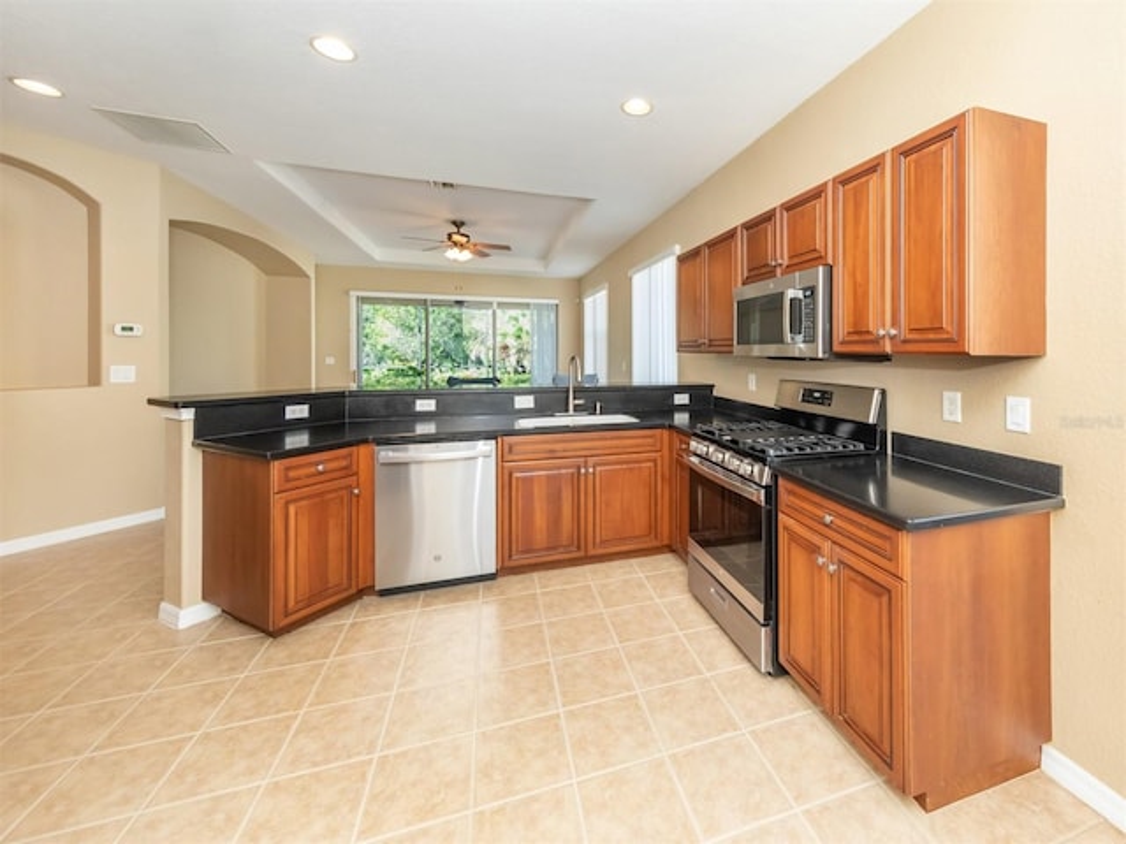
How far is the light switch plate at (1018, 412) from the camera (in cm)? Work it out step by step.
Edge pixels: (1018, 396), (1019, 433)
True size: about 12.0 cm
Size in the image = sqrt((1019 - 1018)^2 + (433 - 396)^2) = 37 px
Focal length: about 480 px
Depth = focal length * true size / size in the image = 480 * 12.0 / 37 = 155.7 cm
